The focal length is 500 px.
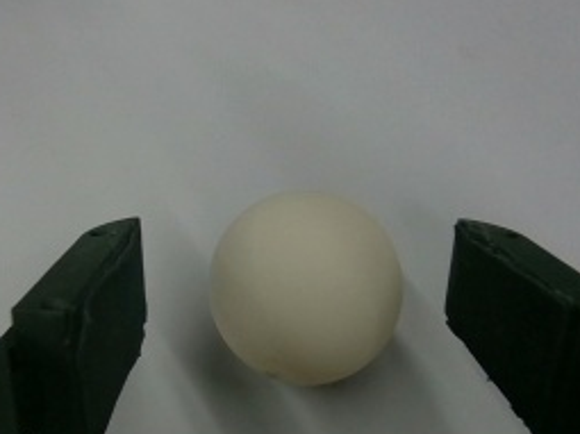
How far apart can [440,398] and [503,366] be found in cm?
3.7

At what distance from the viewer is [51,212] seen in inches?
4.94

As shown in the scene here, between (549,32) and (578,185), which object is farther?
(549,32)

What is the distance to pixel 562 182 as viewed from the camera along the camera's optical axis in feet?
0.481

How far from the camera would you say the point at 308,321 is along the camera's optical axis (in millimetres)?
88

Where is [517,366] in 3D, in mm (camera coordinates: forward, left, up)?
(79, -36, -24)

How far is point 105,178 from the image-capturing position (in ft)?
0.432

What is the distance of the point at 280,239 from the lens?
9.0 cm

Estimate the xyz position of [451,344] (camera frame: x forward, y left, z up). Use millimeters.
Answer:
(122, -39, -31)

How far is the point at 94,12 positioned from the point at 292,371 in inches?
5.29

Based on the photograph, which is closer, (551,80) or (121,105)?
(121,105)

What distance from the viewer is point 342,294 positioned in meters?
0.088

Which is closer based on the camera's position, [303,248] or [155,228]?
[303,248]

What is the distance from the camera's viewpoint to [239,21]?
0.163 metres

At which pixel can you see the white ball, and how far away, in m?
(303,289), 0.087 m

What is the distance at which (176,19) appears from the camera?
0.528ft

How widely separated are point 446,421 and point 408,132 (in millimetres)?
80

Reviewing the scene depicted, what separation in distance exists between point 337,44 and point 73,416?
13.6cm
